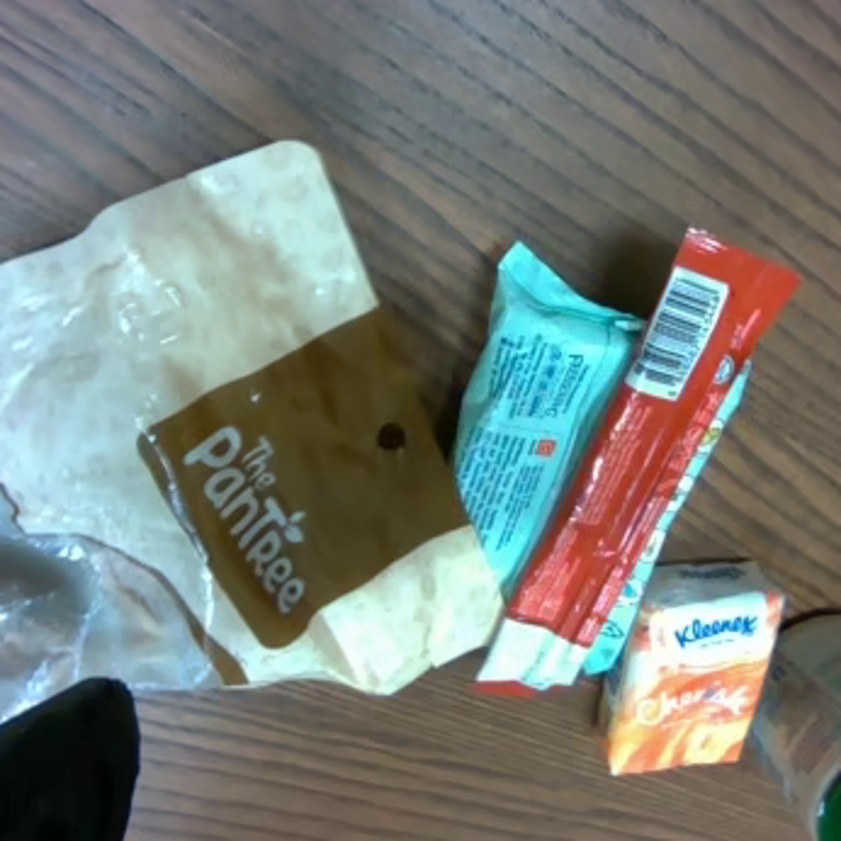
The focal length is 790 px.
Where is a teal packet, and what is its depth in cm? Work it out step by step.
Position in the image: (535, 426)
Edges: (465, 396), (582, 456)
Size in the image = √((582 - 465)² + (456 - 396)²) = 131 px
Physical size ≈ 3.7 cm
Distance = focal length × physical size / size in the image = 790 × 3.7 / 131 = 22.3 cm
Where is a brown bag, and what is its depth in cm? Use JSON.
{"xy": [239, 463], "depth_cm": 18.6}
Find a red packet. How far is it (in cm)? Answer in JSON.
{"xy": [640, 450], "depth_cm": 21.2}
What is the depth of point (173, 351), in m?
0.179
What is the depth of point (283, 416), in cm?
18.8
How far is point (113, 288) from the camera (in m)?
0.171
